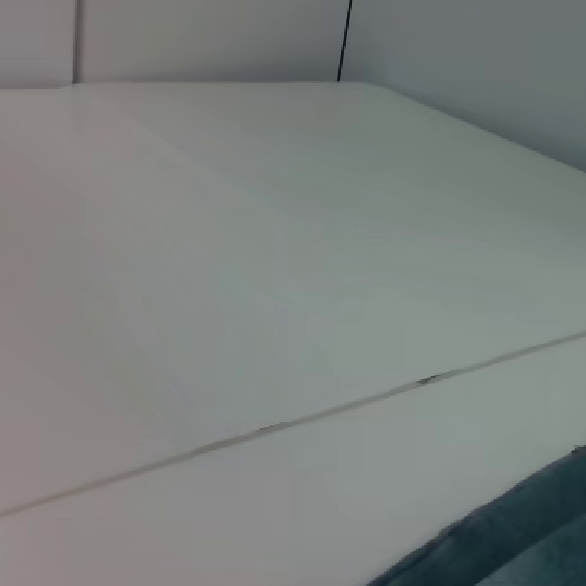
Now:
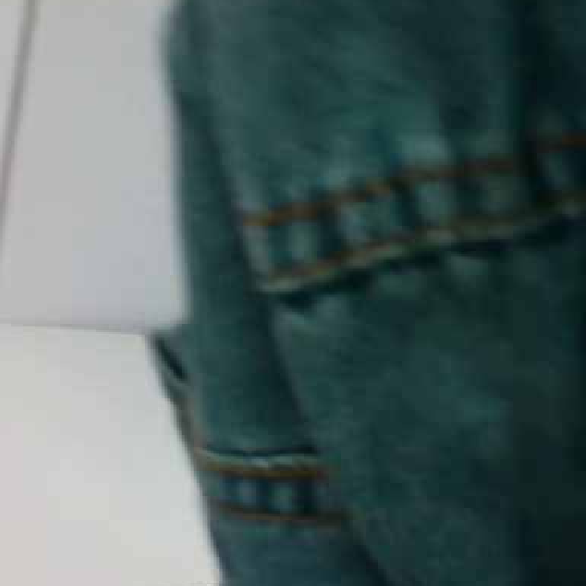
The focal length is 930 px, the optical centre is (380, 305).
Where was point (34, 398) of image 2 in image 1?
[188, 179]
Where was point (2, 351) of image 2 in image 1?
[125, 119]
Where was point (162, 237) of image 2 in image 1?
out of view
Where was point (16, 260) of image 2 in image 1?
[108, 15]
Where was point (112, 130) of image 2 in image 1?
out of view
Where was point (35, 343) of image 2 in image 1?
[147, 105]
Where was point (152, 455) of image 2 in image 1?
[321, 237]
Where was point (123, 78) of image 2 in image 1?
out of view
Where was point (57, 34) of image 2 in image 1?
out of view
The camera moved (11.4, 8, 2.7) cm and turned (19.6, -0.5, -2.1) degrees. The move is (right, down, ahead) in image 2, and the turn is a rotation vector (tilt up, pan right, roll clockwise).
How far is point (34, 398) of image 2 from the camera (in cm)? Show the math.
Match in image 1: (188, 179)
Lens distortion: small
With the camera's turn undone = (188, 179) rotated by (-19.6, 0.5, 2.1) degrees = (193, 494)
Disparity in x = 193 - 34 = 159 px
Pixels from centre = 193 - 380 = -187 px
Depth = (focal length * move right - pixels from centre * move ahead) / disparity = (930 * 11.4 - (-187) * 2.7) / 159 = (10602 - (-504.9)) / 159 = 11106.9 / 159 = 69.9 cm
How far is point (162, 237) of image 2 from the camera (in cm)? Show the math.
Match in image 1: out of view, so can't triangulate
Depth by eye ≈ 109.5 cm
